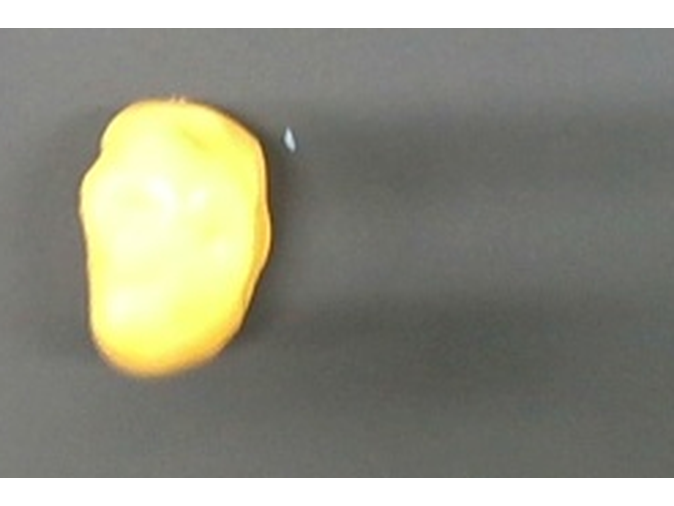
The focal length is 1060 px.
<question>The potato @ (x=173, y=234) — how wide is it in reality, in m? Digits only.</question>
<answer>0.062</answer>
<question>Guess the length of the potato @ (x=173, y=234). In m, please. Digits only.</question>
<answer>0.089</answer>
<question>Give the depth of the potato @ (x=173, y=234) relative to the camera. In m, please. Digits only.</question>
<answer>0.334</answer>
